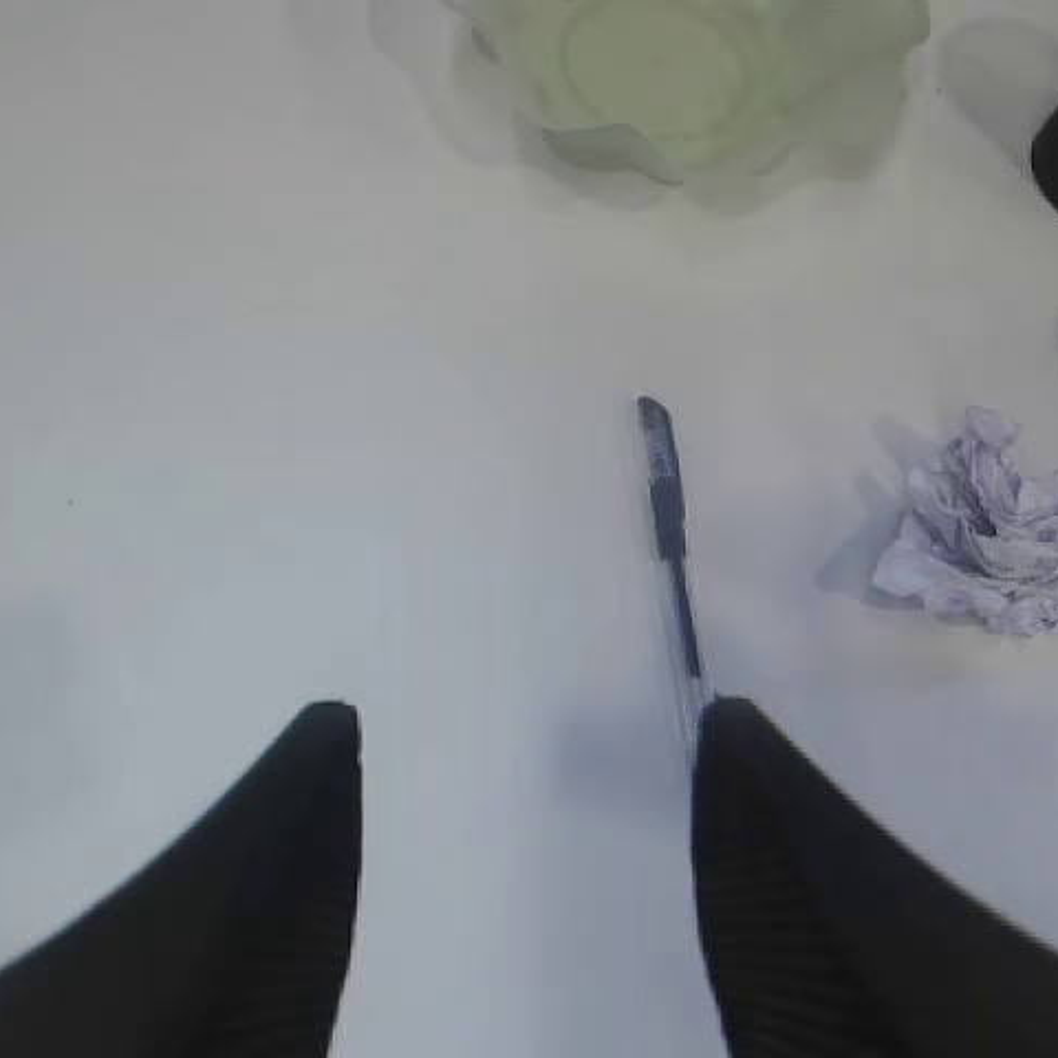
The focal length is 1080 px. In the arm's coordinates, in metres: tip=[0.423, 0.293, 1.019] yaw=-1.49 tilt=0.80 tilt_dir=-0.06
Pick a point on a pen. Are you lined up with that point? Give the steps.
Pen: at (664, 519)
Going straight down, the gripper lands at: (396, 913)
Error right in the image ≈ 0.094 m
Error up in the image ≈ 0.143 m
Image right, in the arm's axes = (cos(yaw), sin(yaw)) = (cos(-1.49), sin(-1.49)) = (0.081, -0.997)
Image up, in the arm's axes = (-sin(yaw), cos(yaw)) = (0.997, 0.081)
Move = error right × image right + error up × image up = 0.094 × (0.081, -0.997) + 0.143 × (0.997, 0.081) = (0.150, -0.082) m
Goal = tip + move = (0.423, 0.293) + (0.150, -0.082) = (0.573, 0.211) m
Length of the move = √(0.150² + (-0.082)²) = 0.171 m
Lined up (within 0.02 m)? 0.171 ≥ 0.02, so no
